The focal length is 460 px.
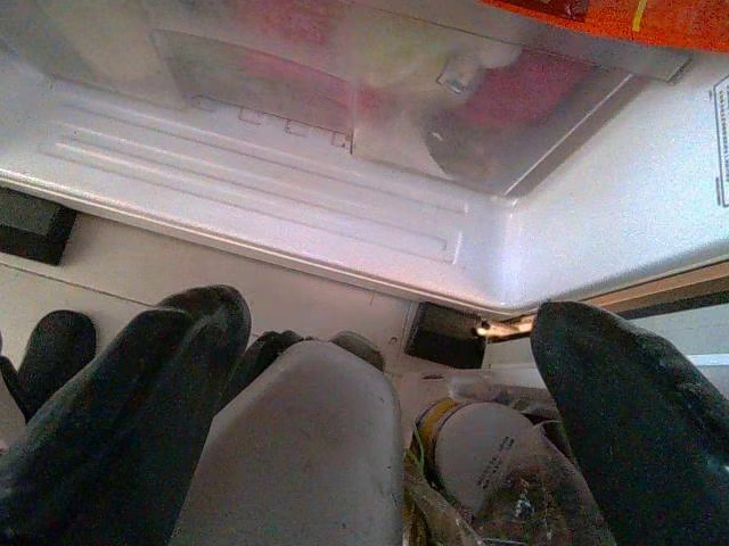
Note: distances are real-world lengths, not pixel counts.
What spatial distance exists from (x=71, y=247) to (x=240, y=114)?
281 millimetres

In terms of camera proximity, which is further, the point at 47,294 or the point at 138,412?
the point at 47,294

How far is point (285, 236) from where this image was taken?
1.485ft

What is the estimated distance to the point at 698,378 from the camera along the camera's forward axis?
65mm

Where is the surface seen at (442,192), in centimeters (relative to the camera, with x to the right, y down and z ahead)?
(7.5, -7.2, 44.8)

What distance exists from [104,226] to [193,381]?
0.545 metres

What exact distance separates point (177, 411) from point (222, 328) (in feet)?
0.067

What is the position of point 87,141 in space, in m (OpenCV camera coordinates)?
(-0.267, -0.122, 0.448)

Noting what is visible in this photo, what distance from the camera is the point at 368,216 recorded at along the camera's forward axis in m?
0.448

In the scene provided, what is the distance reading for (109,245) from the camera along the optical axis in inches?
21.36

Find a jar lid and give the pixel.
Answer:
[478, 449]

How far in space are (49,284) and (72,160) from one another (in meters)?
0.185

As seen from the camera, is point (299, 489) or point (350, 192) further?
point (350, 192)

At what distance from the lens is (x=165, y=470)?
0.070 meters

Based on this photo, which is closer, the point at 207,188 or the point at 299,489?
the point at 299,489

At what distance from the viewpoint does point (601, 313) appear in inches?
3.33

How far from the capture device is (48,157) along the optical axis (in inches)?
17.90

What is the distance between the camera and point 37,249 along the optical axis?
54.3 cm
